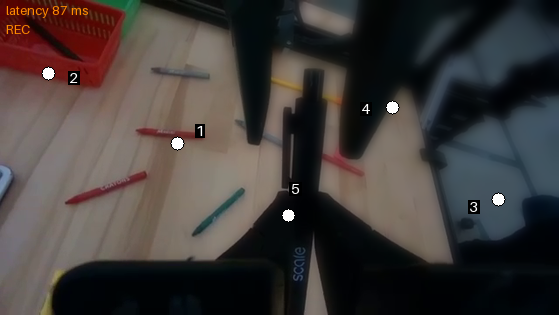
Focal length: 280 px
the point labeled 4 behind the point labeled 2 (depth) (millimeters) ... 227
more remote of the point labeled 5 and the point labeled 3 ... point labeled 3
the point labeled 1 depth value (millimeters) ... 392
